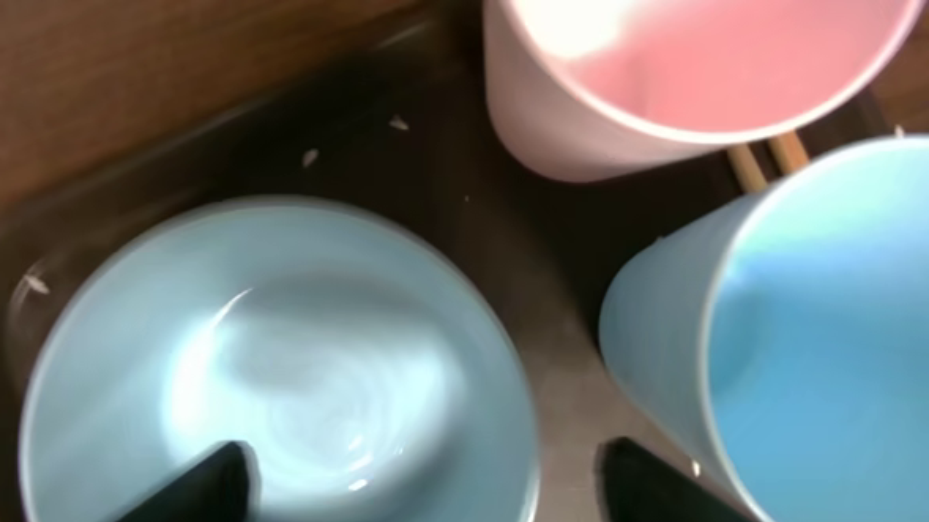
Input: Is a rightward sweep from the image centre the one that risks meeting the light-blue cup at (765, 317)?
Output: yes
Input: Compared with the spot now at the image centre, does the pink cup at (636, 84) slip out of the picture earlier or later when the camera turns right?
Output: later
